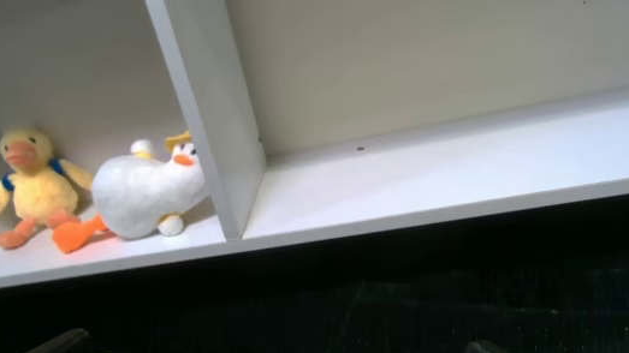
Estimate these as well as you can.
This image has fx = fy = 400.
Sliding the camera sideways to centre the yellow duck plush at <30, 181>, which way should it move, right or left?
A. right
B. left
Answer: B.
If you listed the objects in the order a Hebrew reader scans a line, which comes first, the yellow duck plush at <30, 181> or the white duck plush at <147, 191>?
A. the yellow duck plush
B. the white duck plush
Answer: B.
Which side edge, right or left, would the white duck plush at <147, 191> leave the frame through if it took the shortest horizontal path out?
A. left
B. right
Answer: A.
